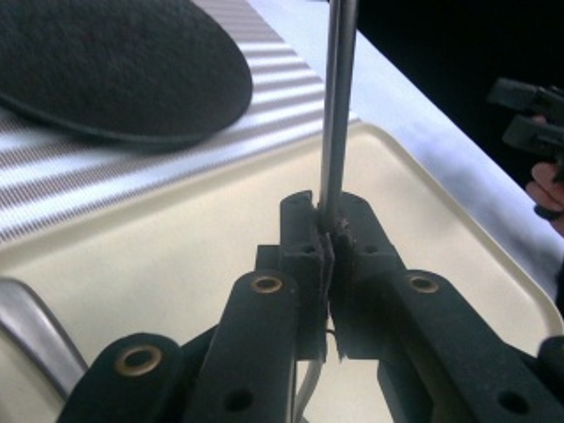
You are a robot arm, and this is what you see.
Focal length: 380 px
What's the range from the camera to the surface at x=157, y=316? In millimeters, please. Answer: Somewhere near 180 mm.
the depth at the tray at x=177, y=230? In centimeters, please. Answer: 21.3 cm.
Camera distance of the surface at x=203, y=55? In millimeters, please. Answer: Depth: 315 mm.
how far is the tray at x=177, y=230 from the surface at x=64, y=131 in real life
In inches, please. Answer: That's roughly 3.4 in.
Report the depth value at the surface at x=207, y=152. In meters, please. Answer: Its depth is about 0.268 m.
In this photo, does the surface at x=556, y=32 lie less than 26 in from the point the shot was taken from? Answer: no
